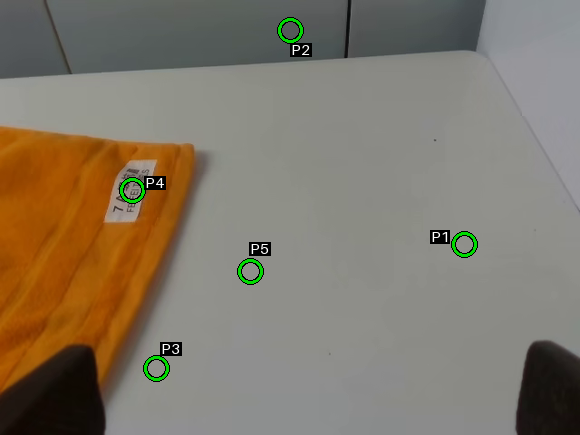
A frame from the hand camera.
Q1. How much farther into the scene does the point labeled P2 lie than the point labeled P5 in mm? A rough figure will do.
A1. 256 mm

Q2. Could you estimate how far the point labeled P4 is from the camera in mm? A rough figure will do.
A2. 469 mm

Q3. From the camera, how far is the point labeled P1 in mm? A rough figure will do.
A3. 426 mm

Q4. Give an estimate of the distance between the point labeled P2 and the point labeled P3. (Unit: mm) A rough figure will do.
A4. 461 mm

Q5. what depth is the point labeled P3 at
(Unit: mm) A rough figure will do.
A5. 364 mm

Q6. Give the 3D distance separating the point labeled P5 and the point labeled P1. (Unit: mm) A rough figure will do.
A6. 167 mm

